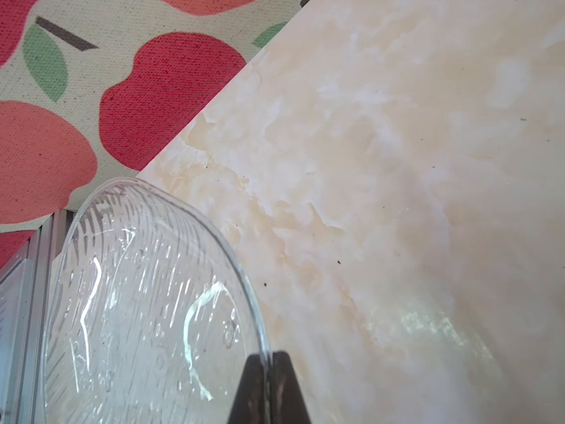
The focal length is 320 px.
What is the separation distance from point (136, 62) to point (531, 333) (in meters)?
0.34

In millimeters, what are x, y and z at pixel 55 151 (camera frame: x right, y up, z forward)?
(-248, 63, 336)

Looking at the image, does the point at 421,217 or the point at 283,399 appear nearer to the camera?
the point at 283,399

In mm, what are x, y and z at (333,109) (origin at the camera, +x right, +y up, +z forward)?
(32, 61, 201)

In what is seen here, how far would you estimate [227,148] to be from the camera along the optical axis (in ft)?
0.81

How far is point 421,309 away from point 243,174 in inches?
5.41

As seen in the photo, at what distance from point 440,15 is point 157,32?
234 millimetres

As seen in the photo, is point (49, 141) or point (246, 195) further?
point (49, 141)

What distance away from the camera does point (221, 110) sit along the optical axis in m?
0.26

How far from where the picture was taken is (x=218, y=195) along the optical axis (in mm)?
237

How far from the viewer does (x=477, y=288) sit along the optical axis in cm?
13.6

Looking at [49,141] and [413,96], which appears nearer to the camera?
[413,96]

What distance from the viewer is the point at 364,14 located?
21.0 centimetres

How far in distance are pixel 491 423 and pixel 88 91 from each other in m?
0.36

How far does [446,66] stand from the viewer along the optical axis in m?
0.17

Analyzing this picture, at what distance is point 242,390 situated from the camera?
0.08 m

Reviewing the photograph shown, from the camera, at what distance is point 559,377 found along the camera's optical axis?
4.61 inches

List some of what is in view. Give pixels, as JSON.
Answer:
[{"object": "clear glass plate", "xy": [150, 336]}]
